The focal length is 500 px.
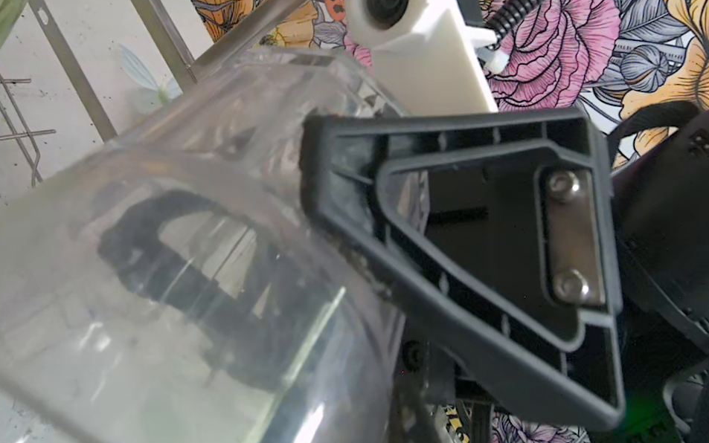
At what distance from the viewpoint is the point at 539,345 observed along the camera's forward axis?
106mm

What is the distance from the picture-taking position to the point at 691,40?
1.854 ft

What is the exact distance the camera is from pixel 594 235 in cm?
11.7

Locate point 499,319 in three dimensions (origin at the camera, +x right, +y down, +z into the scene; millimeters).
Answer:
(27, 16, 101)

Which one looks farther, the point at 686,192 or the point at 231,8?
the point at 231,8

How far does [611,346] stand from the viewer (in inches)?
4.45

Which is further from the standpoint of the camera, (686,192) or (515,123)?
(686,192)

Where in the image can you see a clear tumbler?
[111, 317]

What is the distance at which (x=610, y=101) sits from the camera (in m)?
0.605

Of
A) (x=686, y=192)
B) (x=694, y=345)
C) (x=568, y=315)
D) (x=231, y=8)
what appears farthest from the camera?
(x=231, y=8)

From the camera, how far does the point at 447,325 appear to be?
9.6 cm

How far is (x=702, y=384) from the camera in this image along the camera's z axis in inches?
8.57

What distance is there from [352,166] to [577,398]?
0.210ft

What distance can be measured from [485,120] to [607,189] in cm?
4.0

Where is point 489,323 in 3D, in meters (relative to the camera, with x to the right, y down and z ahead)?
(0.026, 0.017, 0.102)

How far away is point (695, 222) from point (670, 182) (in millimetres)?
15

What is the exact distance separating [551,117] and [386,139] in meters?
0.048

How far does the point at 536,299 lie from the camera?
0.379 feet
